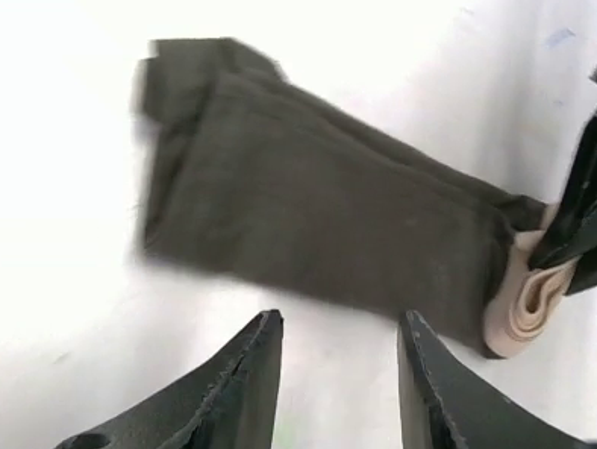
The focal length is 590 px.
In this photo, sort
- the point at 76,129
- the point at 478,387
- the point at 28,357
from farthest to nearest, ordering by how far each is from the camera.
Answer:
the point at 76,129 → the point at 28,357 → the point at 478,387

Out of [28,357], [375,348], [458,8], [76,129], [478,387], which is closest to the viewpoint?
[478,387]

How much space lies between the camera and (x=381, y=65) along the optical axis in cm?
30.3

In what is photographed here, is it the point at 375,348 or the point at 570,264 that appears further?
the point at 375,348

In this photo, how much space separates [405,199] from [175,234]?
0.353 ft

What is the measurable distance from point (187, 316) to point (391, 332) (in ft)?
0.308

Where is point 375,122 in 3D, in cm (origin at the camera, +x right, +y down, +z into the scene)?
(3.9, -5.1, 29.5)

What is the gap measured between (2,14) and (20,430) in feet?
0.524

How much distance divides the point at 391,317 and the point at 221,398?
194mm

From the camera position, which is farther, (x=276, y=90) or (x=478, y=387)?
(x=276, y=90)

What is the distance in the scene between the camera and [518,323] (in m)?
0.253

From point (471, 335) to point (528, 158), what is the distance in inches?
4.38

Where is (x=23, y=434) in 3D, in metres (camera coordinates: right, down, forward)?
(-0.097, 0.075, 0.224)

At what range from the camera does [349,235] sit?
27.3cm

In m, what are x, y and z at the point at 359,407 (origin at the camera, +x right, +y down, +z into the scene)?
(0.028, 0.082, 0.264)

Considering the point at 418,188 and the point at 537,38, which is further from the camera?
the point at 537,38

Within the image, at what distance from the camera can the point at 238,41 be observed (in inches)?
10.77

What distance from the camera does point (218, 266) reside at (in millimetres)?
256

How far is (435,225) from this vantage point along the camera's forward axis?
11.21 inches

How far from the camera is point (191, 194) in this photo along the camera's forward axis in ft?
0.837

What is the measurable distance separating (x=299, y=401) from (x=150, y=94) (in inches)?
5.66

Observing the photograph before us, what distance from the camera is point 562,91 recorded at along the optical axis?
0.341 meters

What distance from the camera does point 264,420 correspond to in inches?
4.60
